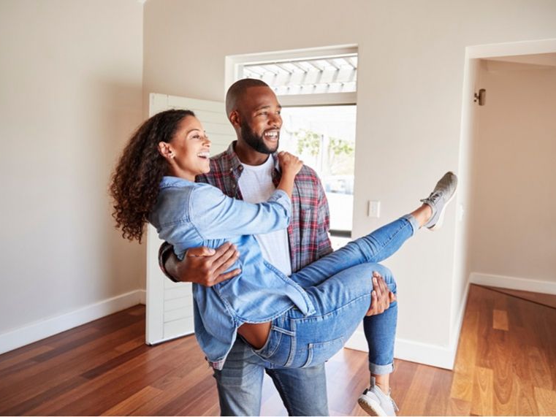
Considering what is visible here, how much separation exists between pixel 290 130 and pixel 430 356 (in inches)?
89.8

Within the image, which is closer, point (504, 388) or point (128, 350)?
point (504, 388)

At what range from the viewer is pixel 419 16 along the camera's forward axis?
2.87m

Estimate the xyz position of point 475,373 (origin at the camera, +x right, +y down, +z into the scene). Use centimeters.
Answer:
(133, 111, 287)

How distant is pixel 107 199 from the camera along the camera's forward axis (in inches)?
151

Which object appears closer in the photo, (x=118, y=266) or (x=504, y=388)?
(x=504, y=388)

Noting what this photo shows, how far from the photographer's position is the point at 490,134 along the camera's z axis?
499 centimetres

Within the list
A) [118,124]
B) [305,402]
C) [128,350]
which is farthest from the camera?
[118,124]

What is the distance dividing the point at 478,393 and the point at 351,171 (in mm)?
1934

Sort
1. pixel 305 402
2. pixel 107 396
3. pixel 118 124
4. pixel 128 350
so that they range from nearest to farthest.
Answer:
pixel 305 402 < pixel 107 396 < pixel 128 350 < pixel 118 124

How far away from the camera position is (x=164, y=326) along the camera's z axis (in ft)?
11.0

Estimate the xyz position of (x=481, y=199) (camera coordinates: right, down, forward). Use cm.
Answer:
(245, -11, 510)

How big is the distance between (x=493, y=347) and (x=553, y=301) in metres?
1.73

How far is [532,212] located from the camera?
4.87m

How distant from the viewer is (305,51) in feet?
10.8

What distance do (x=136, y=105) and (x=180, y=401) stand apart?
2.66 meters

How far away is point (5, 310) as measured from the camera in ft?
10.2

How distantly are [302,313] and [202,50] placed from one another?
3.09m

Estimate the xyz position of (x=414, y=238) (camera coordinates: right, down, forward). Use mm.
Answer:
(954, 209, 2980)

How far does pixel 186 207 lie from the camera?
1123mm

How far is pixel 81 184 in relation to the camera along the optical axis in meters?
3.58

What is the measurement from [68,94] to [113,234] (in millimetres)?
1236
